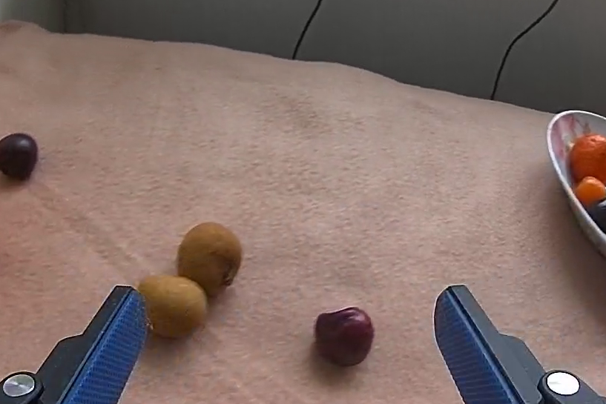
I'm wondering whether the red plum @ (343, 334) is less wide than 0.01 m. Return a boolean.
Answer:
False
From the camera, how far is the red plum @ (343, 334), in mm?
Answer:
In this image, the depth of the red plum @ (343, 334) is roughly 168 mm.
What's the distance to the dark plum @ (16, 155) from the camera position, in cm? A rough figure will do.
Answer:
Seen from the camera, the dark plum @ (16, 155) lies at a depth of 20 cm.
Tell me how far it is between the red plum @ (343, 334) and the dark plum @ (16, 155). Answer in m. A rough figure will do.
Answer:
From the red plum @ (343, 334) to the dark plum @ (16, 155) it is 0.18 m.
